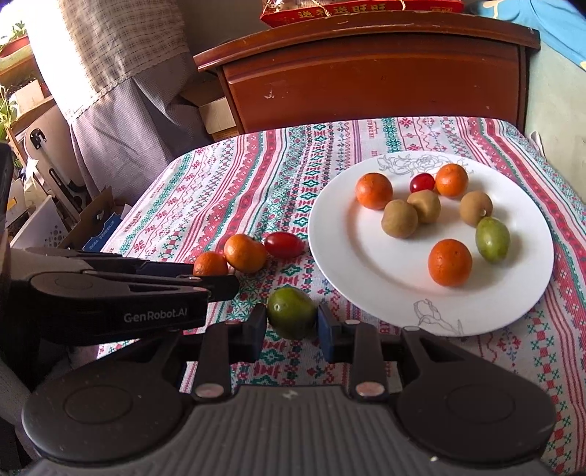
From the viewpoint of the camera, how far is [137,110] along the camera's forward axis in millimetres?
455

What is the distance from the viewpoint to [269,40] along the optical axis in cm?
27.8

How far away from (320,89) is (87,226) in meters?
0.56

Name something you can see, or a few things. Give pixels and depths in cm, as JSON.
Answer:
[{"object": "green fruit", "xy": [290, 316], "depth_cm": 13.6}, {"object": "white plate", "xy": [337, 264], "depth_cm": 18.1}]

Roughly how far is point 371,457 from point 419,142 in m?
0.33

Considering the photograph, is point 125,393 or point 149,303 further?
point 149,303

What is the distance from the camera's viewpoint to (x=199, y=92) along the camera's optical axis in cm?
57.5

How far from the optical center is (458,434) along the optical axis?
36 millimetres

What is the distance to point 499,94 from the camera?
24.6cm

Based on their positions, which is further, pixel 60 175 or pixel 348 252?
pixel 60 175

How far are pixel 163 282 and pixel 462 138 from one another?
1.186ft

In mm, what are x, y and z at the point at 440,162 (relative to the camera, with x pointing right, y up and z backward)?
(154, 85, -237)

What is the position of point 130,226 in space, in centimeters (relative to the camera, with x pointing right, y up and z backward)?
(-21.6, 2.7, -32.6)

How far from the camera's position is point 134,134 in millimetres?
491

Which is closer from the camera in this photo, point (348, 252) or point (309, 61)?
point (348, 252)

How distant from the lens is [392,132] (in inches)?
12.45

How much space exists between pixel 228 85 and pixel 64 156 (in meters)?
0.59

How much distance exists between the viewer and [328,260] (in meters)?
0.18
